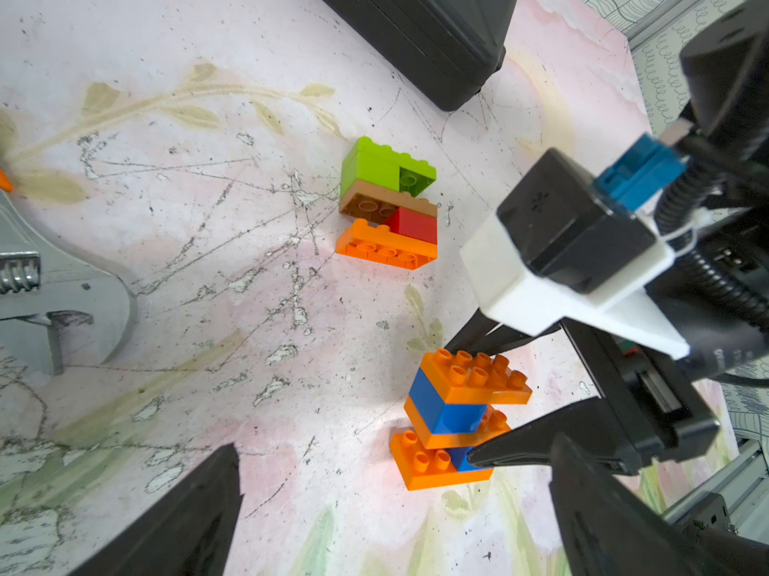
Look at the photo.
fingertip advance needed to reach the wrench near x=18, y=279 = 6 centimetres
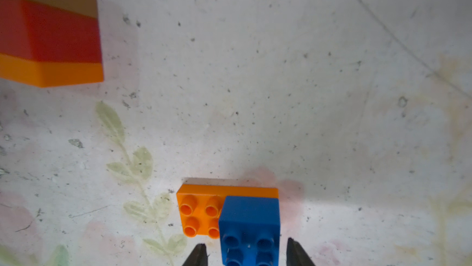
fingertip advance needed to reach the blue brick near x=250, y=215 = 1 centimetre
